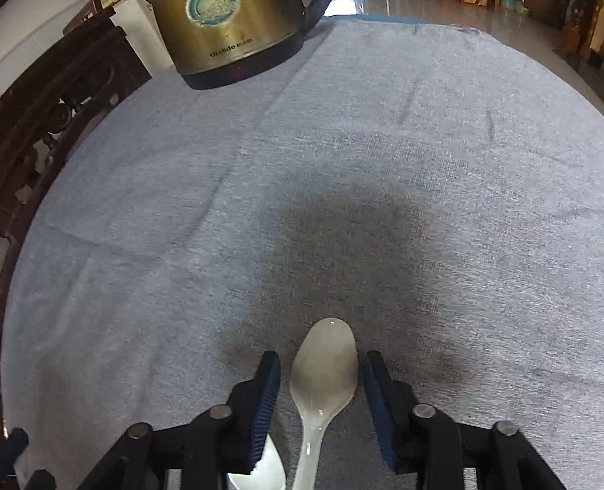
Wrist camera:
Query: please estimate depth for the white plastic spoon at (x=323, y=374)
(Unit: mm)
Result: 110 mm.
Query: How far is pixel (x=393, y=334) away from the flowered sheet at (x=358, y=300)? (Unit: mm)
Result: No flowered sheet visible.
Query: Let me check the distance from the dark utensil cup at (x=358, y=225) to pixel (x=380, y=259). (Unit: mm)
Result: Not in the image.
